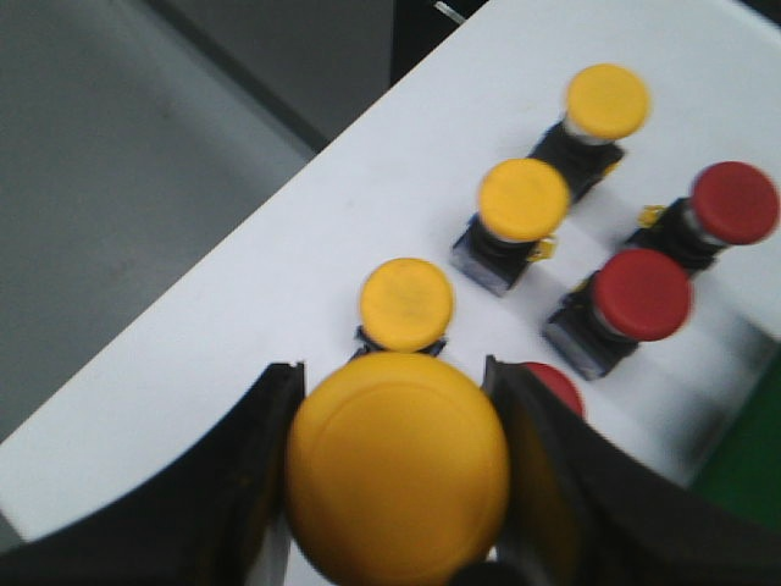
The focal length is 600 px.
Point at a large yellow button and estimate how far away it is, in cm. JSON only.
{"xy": [399, 464], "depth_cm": 9.7}
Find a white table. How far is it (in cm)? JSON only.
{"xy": [245, 368], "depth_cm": 29.6}
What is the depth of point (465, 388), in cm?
10.5
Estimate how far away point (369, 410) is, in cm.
10.0
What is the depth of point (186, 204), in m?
1.165
